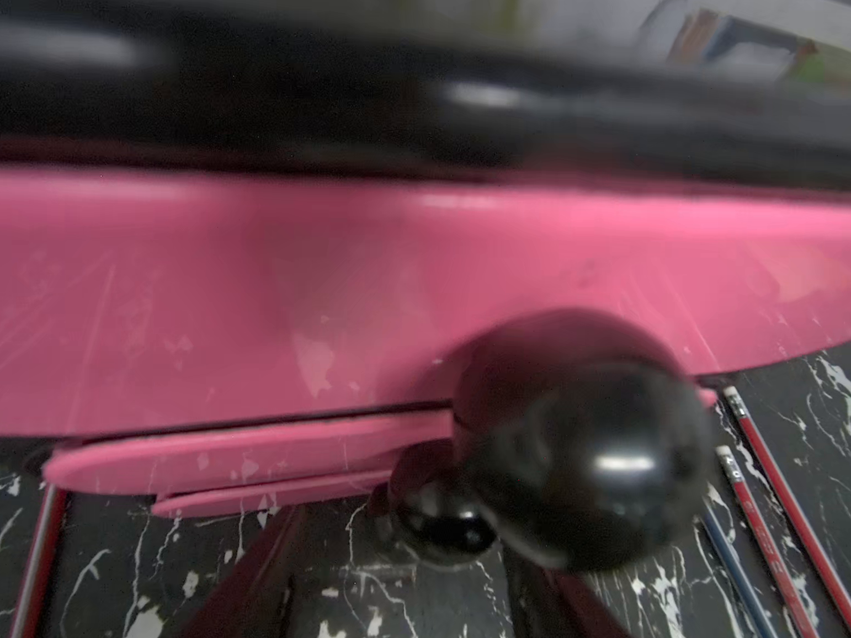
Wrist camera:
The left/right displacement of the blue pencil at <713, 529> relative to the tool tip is 6.6 inches right.
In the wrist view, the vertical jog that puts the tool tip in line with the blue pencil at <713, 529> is 3.9 inches down.
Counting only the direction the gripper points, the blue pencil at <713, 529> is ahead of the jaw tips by 2.7 inches.
